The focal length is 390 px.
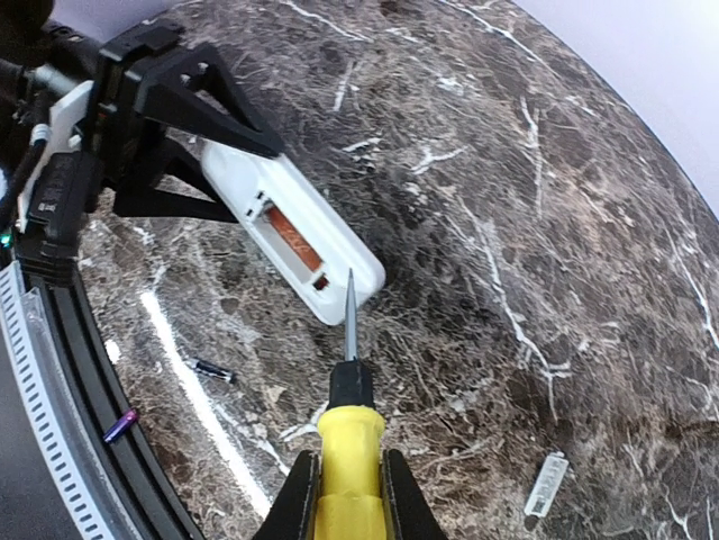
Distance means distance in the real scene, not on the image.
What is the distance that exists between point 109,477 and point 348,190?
353 mm

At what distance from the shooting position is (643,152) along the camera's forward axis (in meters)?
0.39

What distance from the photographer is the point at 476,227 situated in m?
0.35

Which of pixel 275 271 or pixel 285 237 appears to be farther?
pixel 275 271

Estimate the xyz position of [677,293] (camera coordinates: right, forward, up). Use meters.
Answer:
(0.378, 0.330, -0.025)

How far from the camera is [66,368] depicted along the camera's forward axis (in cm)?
29.8

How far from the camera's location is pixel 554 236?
348 millimetres

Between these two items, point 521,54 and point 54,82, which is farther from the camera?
point 521,54

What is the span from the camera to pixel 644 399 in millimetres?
295

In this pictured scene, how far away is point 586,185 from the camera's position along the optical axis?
36.9 cm

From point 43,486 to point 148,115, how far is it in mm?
372

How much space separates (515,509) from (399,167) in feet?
1.11

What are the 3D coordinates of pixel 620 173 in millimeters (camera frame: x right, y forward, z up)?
(328, 376, 117)

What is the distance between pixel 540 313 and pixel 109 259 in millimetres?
420

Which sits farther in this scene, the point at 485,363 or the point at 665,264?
the point at 665,264

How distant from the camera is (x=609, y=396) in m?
0.30

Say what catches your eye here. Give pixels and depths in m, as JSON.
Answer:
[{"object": "purplish battery", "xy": [120, 425], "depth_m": 0.279}, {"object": "yellow screwdriver", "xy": [352, 432], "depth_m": 0.093}, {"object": "small flat grey cover", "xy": [545, 489], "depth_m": 0.269}]

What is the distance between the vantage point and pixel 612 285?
1.091 feet
